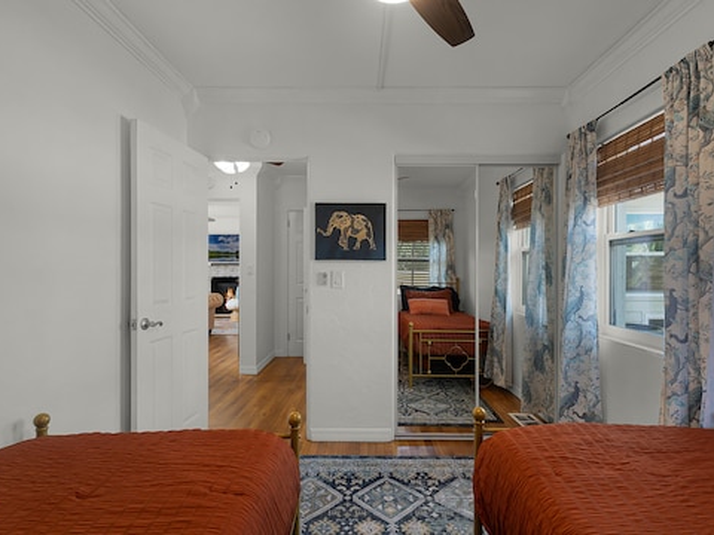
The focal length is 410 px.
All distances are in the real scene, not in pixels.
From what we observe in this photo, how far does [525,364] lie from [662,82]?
2.04m

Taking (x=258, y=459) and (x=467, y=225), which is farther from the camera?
(x=467, y=225)

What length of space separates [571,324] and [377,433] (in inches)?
61.7

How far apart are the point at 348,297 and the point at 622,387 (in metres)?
1.82

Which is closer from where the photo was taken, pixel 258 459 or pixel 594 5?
pixel 258 459

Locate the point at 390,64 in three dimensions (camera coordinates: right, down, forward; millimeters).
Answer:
(216, -1309, 2619)

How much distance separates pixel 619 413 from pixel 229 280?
331 inches

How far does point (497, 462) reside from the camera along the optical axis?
4.75ft

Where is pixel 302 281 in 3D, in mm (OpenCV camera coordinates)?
(-744, 194, 5579)

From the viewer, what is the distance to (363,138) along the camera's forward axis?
302cm

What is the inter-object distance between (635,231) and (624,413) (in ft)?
3.56

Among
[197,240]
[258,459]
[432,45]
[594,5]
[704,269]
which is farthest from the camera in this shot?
[197,240]

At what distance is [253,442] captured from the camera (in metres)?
1.45

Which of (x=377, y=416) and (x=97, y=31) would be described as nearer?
(x=97, y=31)

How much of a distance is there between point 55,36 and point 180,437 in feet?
6.00

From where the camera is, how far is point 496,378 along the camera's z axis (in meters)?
3.17

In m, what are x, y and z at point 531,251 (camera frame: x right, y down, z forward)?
(1.34, -0.12, 3.11)

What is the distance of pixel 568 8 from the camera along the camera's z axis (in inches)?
80.7

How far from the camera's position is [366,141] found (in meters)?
3.02

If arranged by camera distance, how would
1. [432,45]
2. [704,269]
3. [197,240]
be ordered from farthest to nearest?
1. [197,240]
2. [432,45]
3. [704,269]

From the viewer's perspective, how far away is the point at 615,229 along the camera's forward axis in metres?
2.59

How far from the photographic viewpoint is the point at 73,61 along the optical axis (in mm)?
1927

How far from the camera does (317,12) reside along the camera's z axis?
211cm
